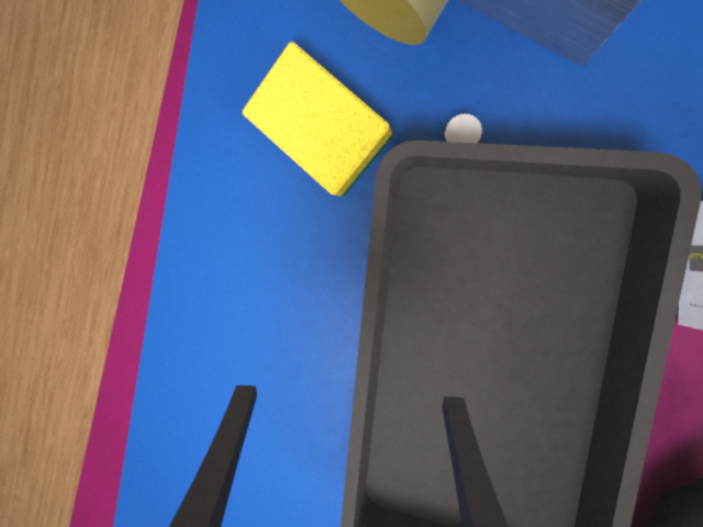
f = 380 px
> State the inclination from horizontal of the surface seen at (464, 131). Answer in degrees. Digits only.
0
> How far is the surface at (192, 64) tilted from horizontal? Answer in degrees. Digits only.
1
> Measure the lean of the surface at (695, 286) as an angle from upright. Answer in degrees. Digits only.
25
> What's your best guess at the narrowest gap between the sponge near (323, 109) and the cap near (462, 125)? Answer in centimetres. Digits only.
3.3
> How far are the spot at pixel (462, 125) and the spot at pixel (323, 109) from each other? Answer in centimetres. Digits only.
8.7
